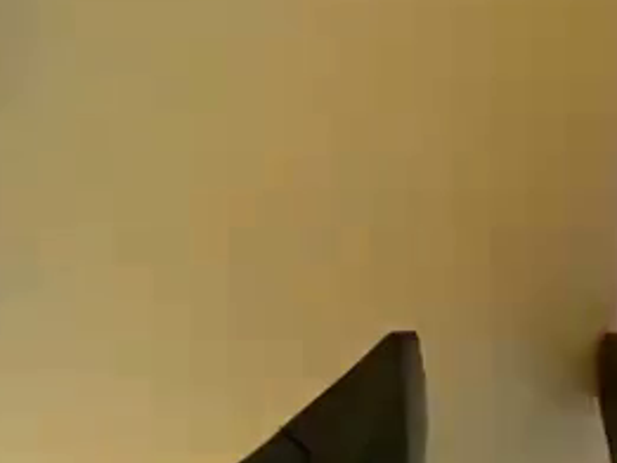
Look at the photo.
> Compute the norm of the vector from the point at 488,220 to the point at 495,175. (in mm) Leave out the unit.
8
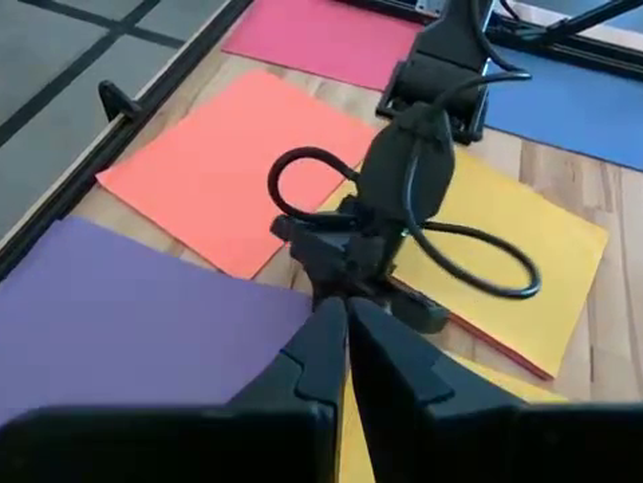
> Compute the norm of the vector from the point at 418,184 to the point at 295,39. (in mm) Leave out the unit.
530
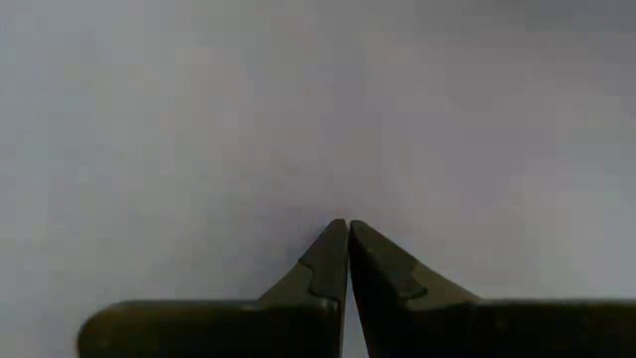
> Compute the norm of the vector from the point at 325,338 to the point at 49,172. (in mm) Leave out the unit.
109
